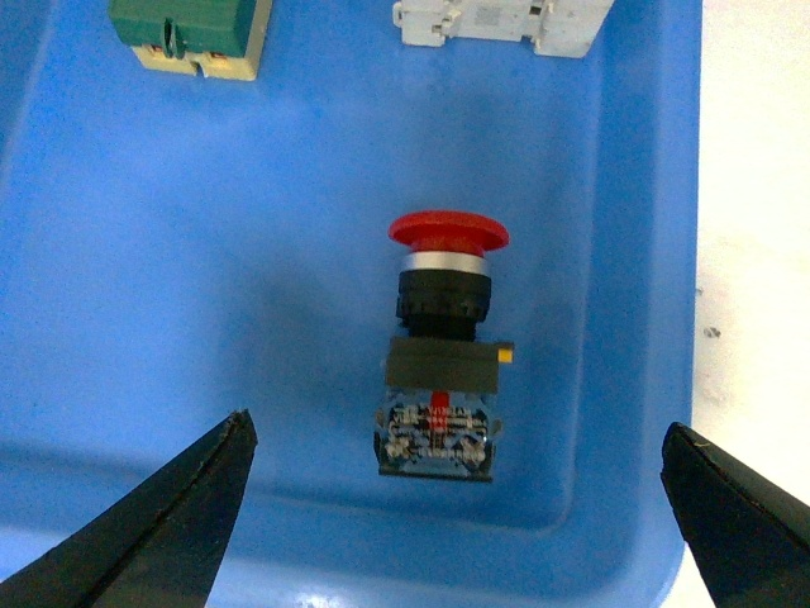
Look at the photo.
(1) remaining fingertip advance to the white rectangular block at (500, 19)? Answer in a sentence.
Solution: That'd be 14.2 centimeters.
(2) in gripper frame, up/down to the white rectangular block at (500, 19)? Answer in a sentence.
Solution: The white rectangular block at (500, 19) is 7.0 centimeters up.
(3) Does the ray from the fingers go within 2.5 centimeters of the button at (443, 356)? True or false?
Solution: true
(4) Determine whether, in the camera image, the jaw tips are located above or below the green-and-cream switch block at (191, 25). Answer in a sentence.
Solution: The jaw tips appear below the green-and-cream switch block at (191, 25) in the camera image.
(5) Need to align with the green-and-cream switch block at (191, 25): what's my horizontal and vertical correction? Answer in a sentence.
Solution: You'd go 8.0 centimeters left and 6.8 centimeters up.
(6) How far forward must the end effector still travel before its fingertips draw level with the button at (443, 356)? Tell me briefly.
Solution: About 4.1 centimeters along the axis.
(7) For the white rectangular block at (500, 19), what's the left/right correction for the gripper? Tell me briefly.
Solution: Approximately 2.8 centimeters right.
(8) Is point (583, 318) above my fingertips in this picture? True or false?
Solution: True.
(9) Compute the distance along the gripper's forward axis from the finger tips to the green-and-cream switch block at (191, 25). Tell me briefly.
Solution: Something like 11.5 centimeters.
